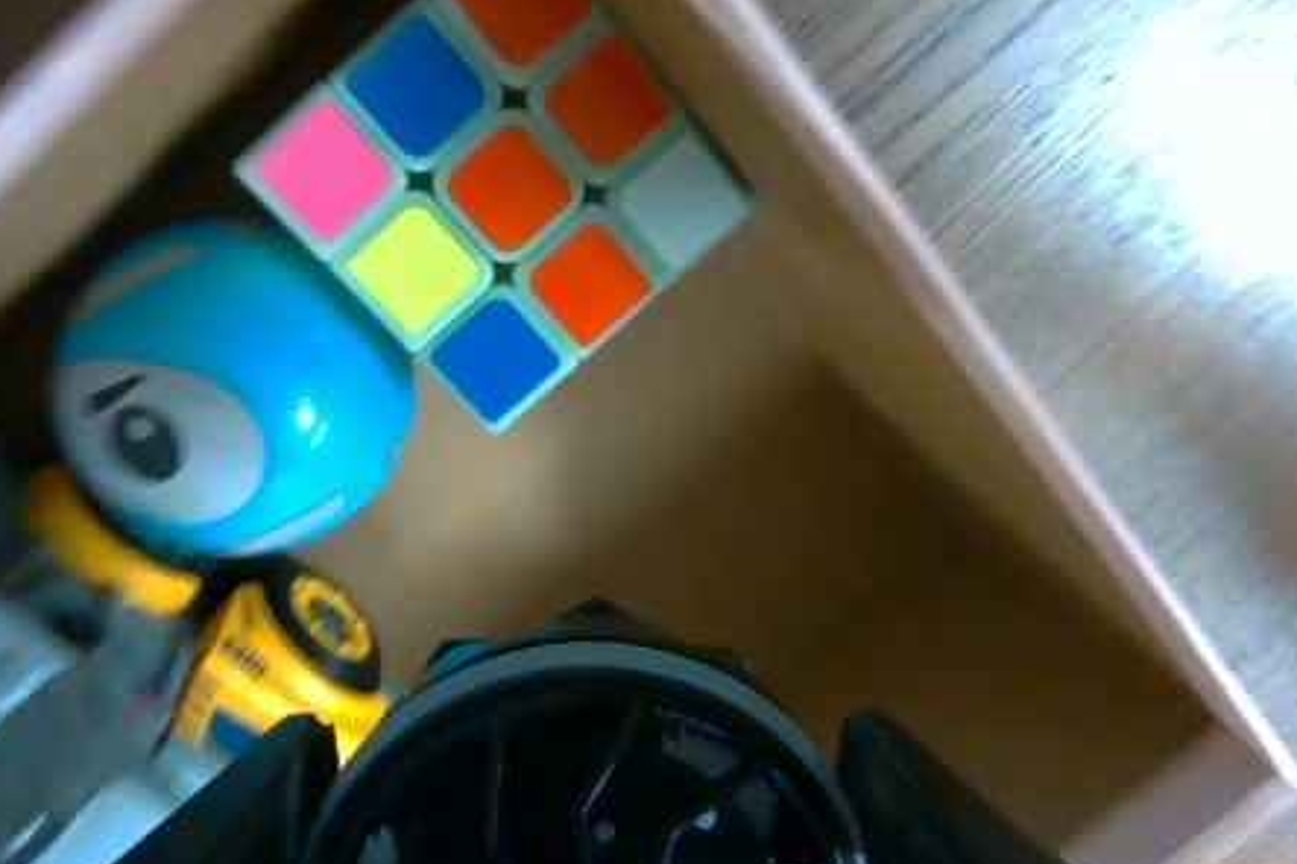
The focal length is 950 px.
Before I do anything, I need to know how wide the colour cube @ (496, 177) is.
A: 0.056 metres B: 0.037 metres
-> A
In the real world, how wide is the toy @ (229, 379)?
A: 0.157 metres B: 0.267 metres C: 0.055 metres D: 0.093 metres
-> C
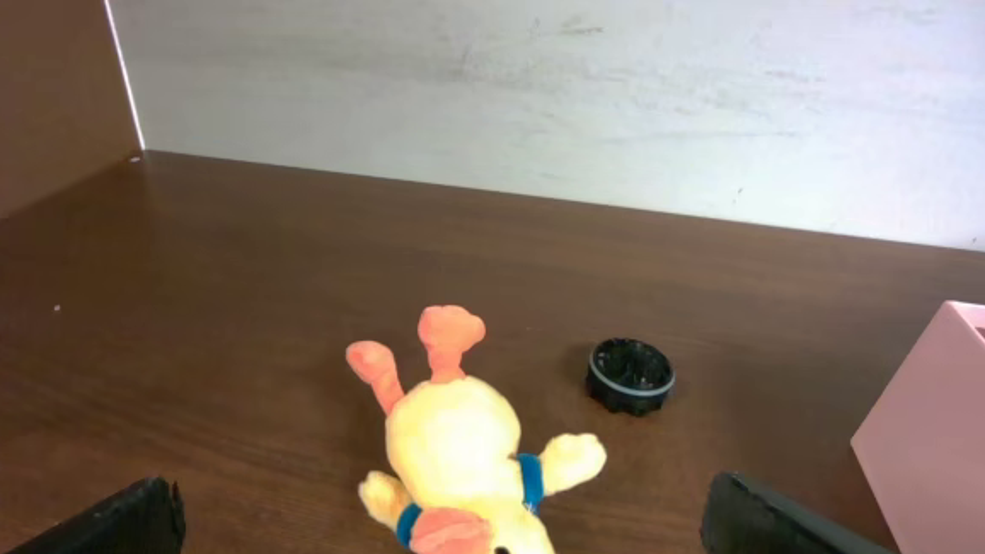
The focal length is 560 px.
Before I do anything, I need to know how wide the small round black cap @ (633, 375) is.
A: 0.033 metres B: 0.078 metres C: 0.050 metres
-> C
